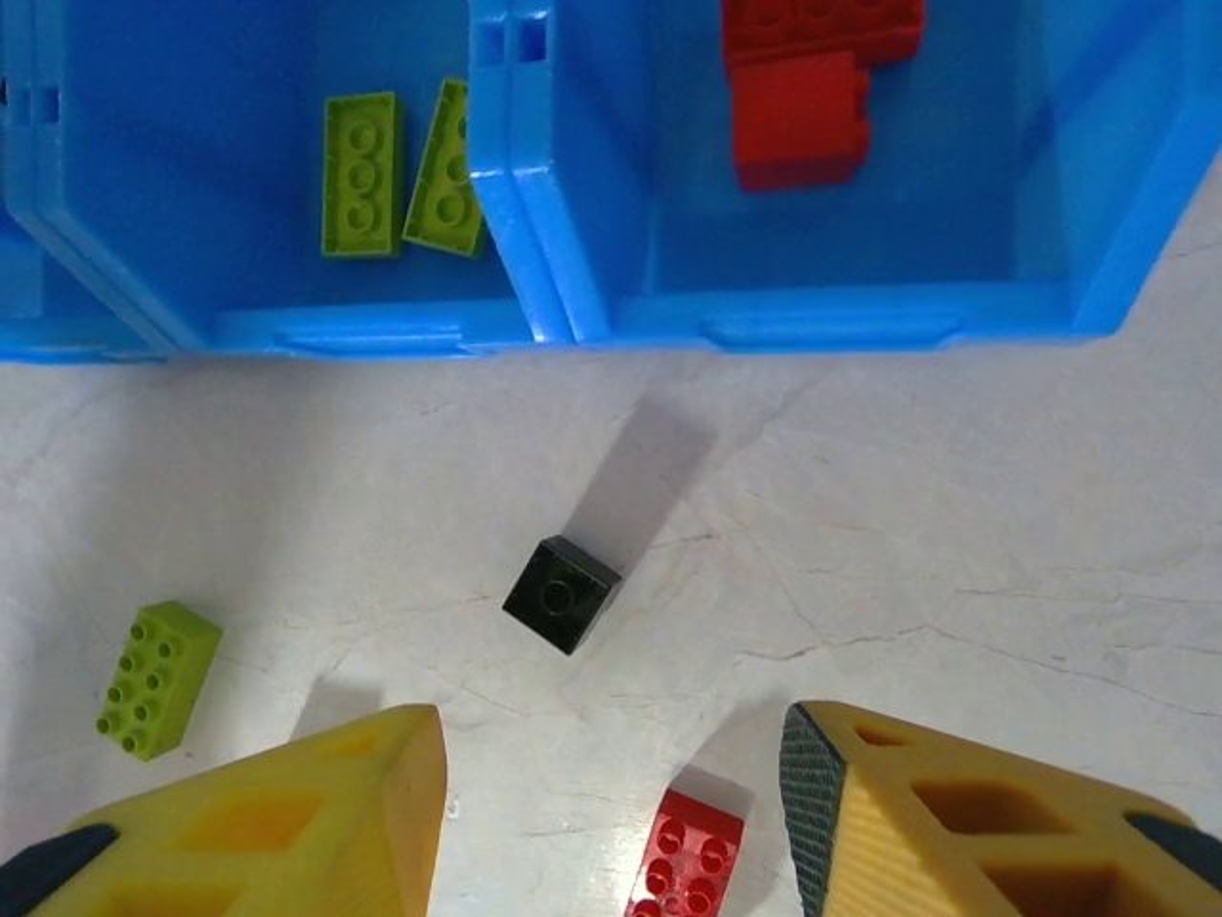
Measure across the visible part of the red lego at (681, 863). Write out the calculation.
Real size ≈ 3.0 cm
Endpoints: (646, 852), (728, 879)
Size in pixels = √((728 − 646)² + (879 − 852)²) = 86 px
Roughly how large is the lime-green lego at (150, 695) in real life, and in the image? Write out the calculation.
Real size ≈ 6.7 cm
Endpoints: (130, 751), (184, 608)
Size in pixels = √((184 − 130)² + (751 − 608)²) = 153 px
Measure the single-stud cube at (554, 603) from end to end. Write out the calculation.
Real size ≈ 3.4 cm
Endpoints: (536, 631), (587, 555)
Size in pixels = √((587 − 536)² + (631 − 555)²) = 92 px
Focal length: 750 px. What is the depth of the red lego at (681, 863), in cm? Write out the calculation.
Depth = focal length × real size / size in pixels = 750 × 3.0 / 86 = 26.2 cm
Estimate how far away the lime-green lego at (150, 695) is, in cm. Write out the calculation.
Depth = focal length × real size / size in pixels = 750 × 6.7 / 153 = 32.8 cm
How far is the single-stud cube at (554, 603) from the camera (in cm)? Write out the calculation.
Depth = focal length × real size / size in pixels = 750 × 3.4 / 92 = 27.7 cm
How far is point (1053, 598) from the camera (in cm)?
25.3
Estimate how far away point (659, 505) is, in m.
0.288
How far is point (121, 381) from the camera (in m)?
0.356
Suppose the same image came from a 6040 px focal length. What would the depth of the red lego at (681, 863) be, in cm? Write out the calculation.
Depth = focal length × real size / size in pixels = 6040 × 3.0 / 86 = 210.7 cm
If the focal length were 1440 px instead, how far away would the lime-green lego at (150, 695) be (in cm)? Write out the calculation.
Depth = focal length × real size / size in pixels = 1440 × 6.7 / 153 = 63.1 cm
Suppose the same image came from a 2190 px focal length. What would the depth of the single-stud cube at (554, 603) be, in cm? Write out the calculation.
Depth = focal length × real size / size in pixels = 2190 × 3.4 / 92 = 80.9 cm
